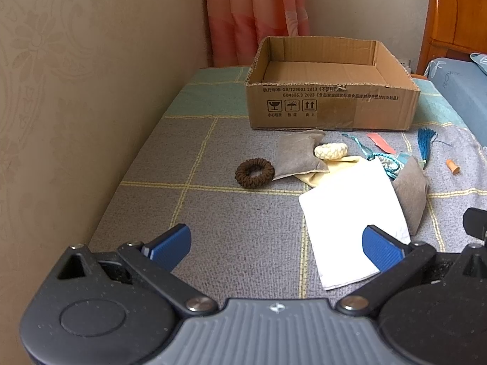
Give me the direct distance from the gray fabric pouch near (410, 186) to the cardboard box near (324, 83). 17.6cm
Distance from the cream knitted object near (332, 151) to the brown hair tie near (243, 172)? 10.8cm
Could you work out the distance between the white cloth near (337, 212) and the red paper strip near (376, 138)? 16.5cm
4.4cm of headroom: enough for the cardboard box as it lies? no
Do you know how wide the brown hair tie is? 4.7cm
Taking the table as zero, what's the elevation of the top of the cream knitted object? 3.8cm
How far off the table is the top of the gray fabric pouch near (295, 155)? 2.7cm
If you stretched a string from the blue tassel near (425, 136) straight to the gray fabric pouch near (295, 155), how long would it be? 21.8cm
